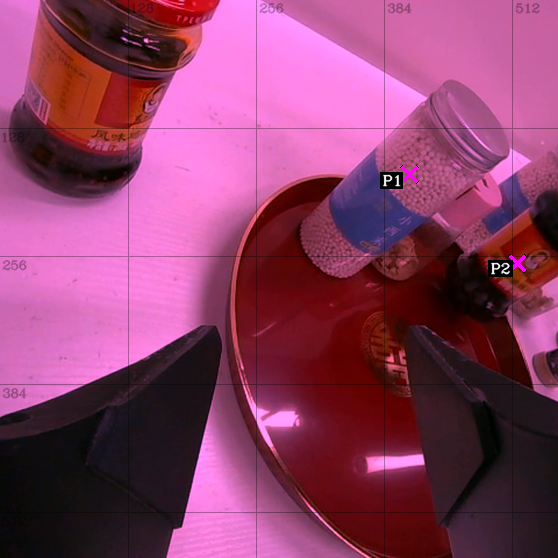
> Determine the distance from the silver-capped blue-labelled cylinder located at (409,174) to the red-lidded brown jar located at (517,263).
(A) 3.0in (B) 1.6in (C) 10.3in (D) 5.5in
D
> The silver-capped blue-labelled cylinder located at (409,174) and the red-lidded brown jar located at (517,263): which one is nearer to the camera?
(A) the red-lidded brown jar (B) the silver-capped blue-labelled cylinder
B
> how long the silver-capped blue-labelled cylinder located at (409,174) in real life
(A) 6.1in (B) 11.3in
A
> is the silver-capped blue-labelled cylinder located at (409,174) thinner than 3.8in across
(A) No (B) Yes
B
